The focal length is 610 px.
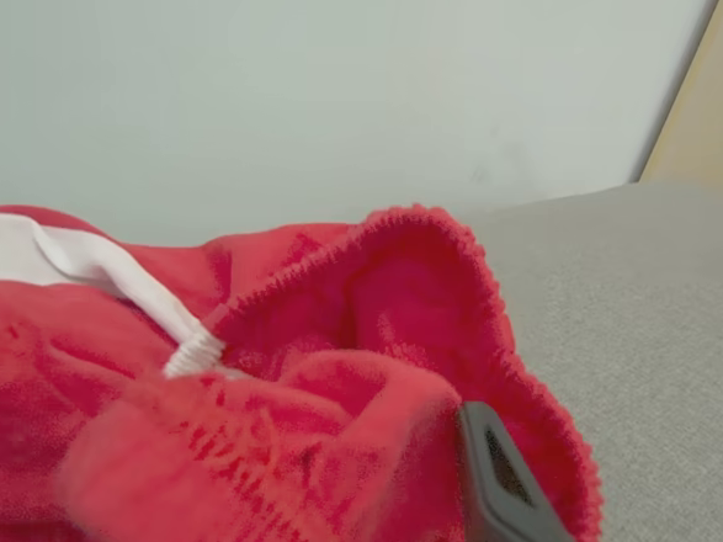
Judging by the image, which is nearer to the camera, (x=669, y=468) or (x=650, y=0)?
(x=669, y=468)

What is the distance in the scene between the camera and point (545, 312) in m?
0.331

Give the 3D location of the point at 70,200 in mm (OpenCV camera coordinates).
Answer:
(-244, -58, 528)

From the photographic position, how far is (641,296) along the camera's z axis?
0.363 metres

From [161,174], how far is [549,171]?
1.994 feet

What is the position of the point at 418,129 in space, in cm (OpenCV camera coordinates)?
(6.5, -16.1, 73.9)

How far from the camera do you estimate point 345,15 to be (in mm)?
614

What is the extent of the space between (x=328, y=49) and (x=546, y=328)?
15.98 inches

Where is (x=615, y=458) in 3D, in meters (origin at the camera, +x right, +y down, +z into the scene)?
(0.100, 0.074, 0.226)

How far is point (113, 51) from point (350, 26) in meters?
0.225

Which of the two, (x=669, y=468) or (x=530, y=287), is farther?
(x=530, y=287)

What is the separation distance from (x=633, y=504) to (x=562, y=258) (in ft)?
0.721

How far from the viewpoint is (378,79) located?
66.9 cm

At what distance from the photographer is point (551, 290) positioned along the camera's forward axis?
1.174ft

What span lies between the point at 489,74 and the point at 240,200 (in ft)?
1.146

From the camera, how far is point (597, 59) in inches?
35.15

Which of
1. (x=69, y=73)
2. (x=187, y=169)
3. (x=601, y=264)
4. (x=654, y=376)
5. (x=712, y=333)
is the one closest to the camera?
(x=654, y=376)

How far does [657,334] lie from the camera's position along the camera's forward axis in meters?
0.322

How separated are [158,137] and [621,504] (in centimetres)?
48.2

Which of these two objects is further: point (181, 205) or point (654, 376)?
point (181, 205)

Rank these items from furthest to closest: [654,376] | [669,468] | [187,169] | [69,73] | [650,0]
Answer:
[650,0] > [187,169] > [69,73] > [654,376] > [669,468]

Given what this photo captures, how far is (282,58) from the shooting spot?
59.3 cm

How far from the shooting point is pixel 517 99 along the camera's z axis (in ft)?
2.700
